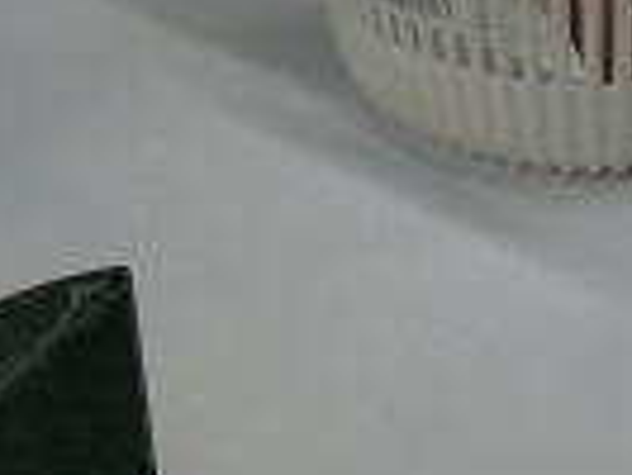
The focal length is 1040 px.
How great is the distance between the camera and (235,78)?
0.359m

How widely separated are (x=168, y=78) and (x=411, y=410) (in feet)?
0.592

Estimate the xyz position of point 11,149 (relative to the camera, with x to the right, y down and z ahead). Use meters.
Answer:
(-0.091, -0.027, 0.342)

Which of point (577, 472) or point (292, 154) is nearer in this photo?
point (577, 472)

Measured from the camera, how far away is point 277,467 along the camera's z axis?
0.220 metres

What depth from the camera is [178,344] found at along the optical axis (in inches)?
10.10

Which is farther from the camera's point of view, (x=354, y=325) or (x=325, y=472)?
(x=354, y=325)

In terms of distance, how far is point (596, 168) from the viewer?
10.84 inches

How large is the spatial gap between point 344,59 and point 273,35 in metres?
0.063

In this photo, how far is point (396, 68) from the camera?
0.291 meters

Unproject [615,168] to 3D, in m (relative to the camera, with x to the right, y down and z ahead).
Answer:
(0.083, -0.019, 0.277)

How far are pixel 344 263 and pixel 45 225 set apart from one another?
0.293 feet

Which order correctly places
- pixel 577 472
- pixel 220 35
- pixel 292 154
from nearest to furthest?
pixel 577 472 < pixel 292 154 < pixel 220 35

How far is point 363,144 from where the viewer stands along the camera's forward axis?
1.026 ft

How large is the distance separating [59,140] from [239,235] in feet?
0.283

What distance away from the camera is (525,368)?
0.749 ft

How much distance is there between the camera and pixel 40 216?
309 millimetres

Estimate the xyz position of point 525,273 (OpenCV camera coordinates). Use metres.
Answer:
(0.052, 0.009, 0.255)

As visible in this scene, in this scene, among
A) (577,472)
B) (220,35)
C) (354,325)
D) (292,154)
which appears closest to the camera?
(577,472)

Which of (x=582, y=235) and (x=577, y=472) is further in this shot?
(x=582, y=235)

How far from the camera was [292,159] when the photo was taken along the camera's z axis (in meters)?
0.312

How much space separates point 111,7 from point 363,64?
14.5 cm

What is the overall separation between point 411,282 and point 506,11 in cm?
7.1
